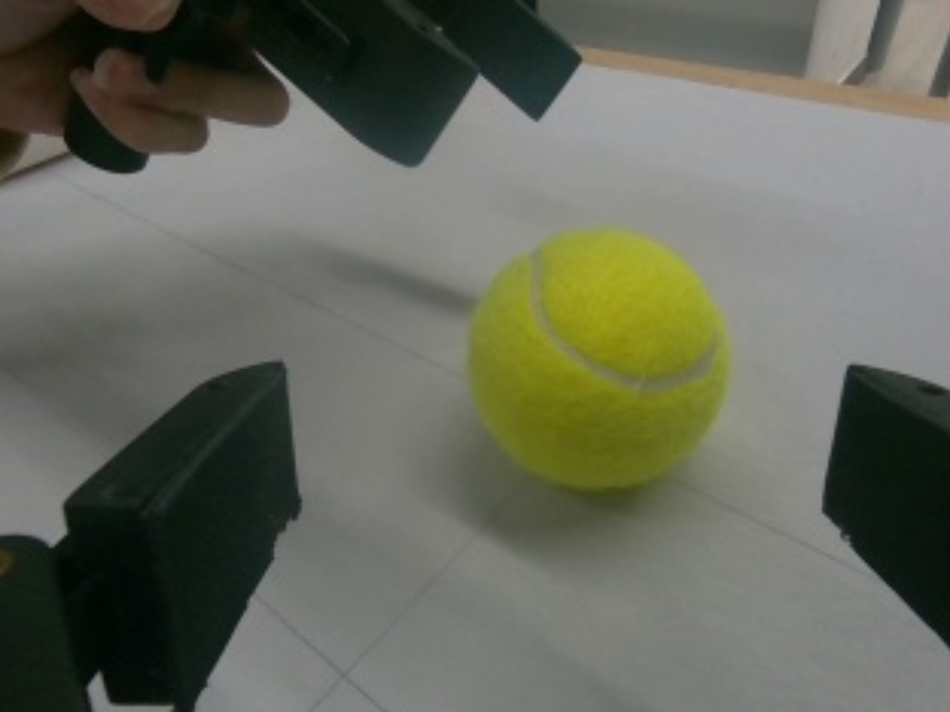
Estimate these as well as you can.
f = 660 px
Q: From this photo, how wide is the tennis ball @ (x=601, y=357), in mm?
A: 60
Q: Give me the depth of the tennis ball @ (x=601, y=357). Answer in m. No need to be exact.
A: 0.14
